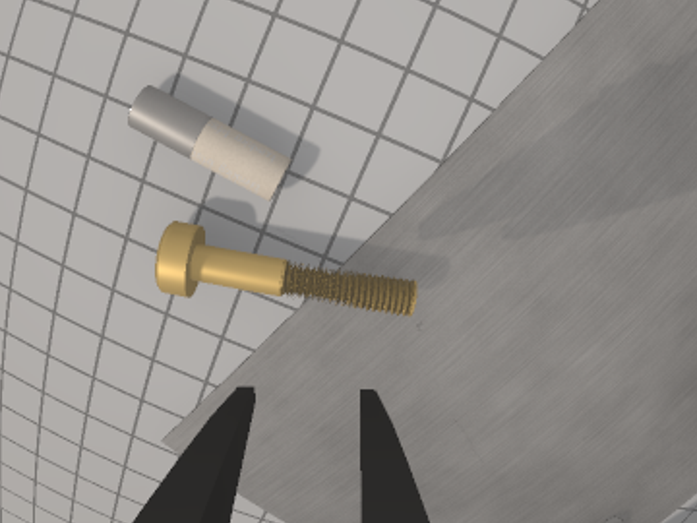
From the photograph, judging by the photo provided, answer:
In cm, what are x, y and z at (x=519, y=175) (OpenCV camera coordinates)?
(5.4, -2.7, 16.1)

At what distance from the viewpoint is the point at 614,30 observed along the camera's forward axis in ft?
0.467

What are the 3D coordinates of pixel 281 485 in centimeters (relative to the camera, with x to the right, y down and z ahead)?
(-2.8, 9.5, 21.0)

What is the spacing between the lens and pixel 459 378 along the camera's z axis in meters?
0.189

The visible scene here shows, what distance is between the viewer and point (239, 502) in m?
0.217

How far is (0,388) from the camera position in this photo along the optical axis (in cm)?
19.9

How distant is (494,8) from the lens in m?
0.143

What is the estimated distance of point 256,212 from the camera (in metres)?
0.167

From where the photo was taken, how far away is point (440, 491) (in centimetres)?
21.1

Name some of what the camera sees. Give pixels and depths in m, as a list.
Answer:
- bolt [270, 274]: 0.156 m
- battery [208, 142]: 0.145 m

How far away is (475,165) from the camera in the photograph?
0.524 feet
